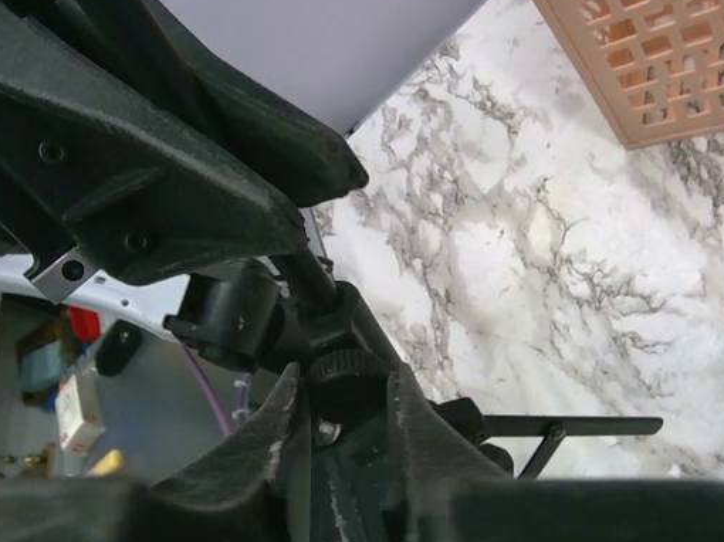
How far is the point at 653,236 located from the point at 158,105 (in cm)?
34.5

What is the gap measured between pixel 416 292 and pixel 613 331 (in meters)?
0.179

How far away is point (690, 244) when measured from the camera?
13.67 inches

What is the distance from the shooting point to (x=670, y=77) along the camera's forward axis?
0.337 metres

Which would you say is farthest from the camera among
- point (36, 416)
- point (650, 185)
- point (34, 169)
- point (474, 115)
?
point (36, 416)

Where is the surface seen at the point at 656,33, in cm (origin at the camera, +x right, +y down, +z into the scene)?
(16.6, -13.4, 31.2)

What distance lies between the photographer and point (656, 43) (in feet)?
1.049

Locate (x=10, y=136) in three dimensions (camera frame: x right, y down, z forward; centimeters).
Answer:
(-8.5, -3.2, 13.8)

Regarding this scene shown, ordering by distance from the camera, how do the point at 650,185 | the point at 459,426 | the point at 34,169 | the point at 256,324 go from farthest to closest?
the point at 256,324
the point at 650,185
the point at 459,426
the point at 34,169

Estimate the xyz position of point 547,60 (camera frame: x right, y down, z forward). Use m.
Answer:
(0.165, -0.187, 0.498)

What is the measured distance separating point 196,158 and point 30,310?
10.149 ft

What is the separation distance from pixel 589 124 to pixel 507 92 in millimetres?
102

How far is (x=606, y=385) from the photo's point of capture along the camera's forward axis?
0.346 m

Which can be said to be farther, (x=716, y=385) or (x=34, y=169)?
(x=716, y=385)

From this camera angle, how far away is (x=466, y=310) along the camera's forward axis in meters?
0.447

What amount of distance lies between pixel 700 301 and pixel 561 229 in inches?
4.55

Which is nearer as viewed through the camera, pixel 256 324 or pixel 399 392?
pixel 399 392

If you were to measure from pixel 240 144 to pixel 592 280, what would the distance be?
32.4 centimetres

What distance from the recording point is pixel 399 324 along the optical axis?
490 millimetres

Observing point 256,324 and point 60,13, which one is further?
point 256,324

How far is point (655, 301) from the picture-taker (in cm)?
34.8

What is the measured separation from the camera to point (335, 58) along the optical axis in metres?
0.652

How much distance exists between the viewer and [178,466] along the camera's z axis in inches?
24.62
